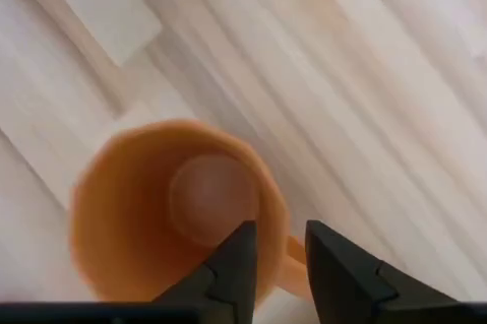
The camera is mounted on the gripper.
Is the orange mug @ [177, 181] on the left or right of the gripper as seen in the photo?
left

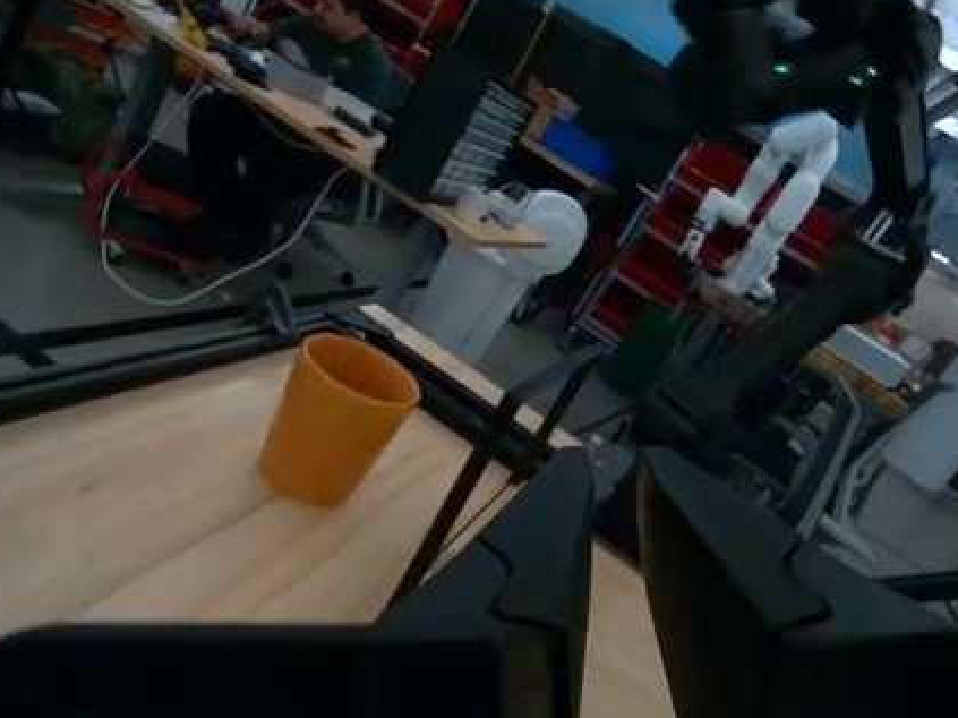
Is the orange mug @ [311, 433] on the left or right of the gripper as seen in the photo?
left

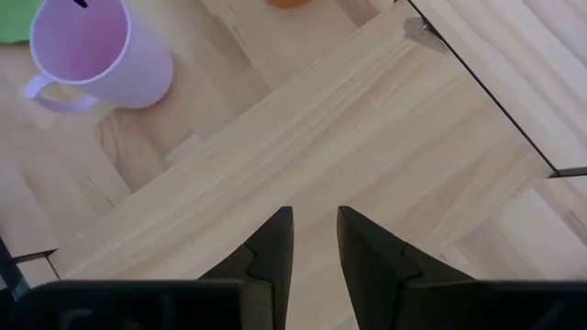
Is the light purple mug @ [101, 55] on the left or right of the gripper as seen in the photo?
left

